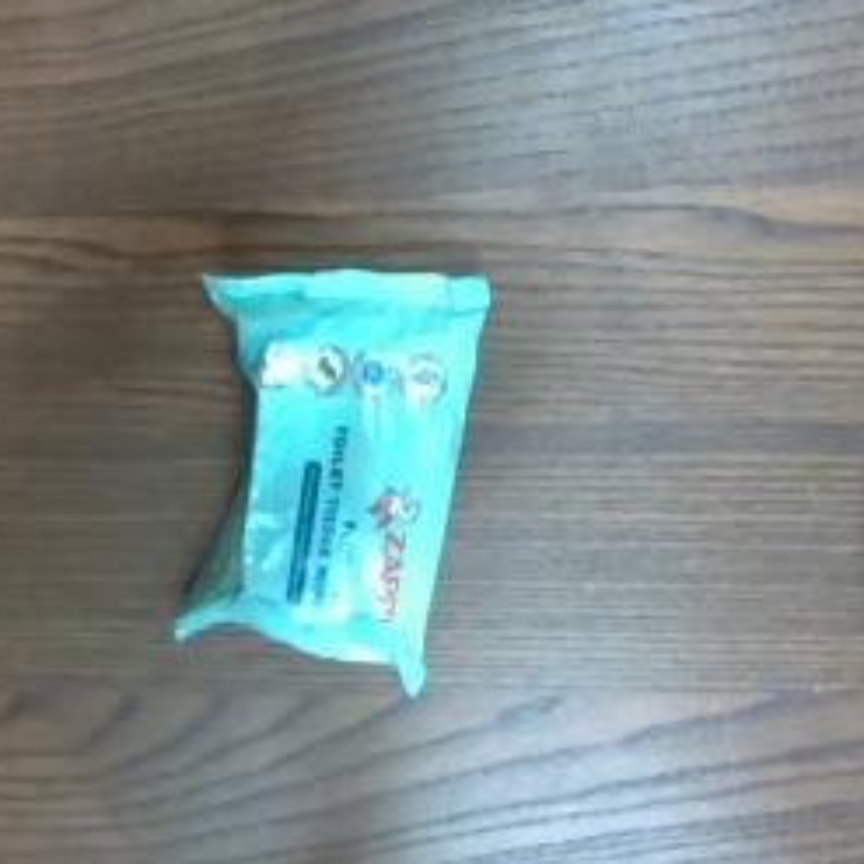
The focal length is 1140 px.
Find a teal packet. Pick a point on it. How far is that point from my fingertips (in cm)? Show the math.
Where the fingertips would meet: pixel (311, 747), depth ≈ 9.5 cm
Teal packet: pixel (358, 341), depth ≈ 34.3 cm
Forward = object depth − fingertip depth = 34.3 − 9.5 = 24.8 cm
Right of the fingertips ≈ 1.2 cm
Down from the fingertips ≈ -3.5 cm
Straight-line distance = √(forward² + right² + down²) = √(24.8² + 1.2² + (-3.5)²) = 25.1 cm
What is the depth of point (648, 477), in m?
0.357
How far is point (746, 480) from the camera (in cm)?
35.4
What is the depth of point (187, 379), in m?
0.363
